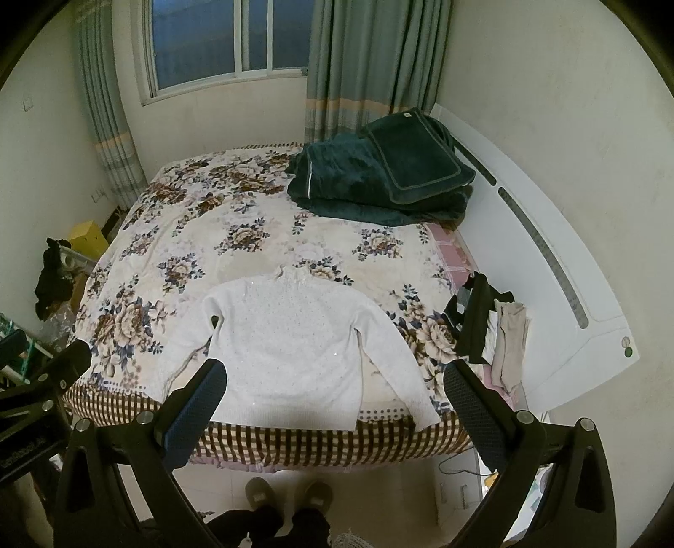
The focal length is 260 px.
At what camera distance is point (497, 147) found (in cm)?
100.4

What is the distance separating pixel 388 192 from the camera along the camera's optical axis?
116.4cm

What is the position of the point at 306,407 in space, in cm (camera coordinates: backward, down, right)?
(-74.2, 38.4, -10.9)

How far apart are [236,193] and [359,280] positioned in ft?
2.82

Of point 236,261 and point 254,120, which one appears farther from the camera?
point 254,120

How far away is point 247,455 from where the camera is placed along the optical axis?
636 mm

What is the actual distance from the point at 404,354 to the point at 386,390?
0.492 feet

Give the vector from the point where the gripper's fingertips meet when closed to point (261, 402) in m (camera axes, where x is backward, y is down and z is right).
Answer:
(-0.599, 0.335, -0.251)

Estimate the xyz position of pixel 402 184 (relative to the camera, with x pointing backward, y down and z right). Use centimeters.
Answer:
(-114.2, -47.2, 29.2)

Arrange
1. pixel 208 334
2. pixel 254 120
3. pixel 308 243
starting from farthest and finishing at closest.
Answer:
pixel 254 120, pixel 308 243, pixel 208 334

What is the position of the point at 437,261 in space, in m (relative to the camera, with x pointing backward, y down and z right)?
(-1.164, -0.108, 0.454)

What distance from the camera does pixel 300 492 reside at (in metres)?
1.01

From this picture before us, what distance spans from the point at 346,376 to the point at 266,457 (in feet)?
1.25

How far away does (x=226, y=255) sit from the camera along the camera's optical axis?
106.5 centimetres

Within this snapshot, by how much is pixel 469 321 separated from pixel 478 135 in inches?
40.79

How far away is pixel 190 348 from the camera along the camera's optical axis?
0.78 metres

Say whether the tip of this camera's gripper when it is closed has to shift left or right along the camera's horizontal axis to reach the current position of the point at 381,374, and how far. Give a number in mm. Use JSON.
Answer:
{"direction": "right", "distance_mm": 135}

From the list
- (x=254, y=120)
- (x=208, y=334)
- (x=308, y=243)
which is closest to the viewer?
(x=208, y=334)

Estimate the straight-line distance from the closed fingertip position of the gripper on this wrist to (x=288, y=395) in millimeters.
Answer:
728

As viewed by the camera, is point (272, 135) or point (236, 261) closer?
point (236, 261)

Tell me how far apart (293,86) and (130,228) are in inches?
58.67

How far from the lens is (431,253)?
1186 millimetres

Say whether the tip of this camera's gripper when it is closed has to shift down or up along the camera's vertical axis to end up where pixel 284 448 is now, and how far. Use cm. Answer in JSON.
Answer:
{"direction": "down", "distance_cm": 44.9}

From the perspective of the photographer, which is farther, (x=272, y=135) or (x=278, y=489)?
(x=272, y=135)

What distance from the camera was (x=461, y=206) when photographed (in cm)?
117.2

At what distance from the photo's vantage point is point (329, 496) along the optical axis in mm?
988

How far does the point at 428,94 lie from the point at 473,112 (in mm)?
591
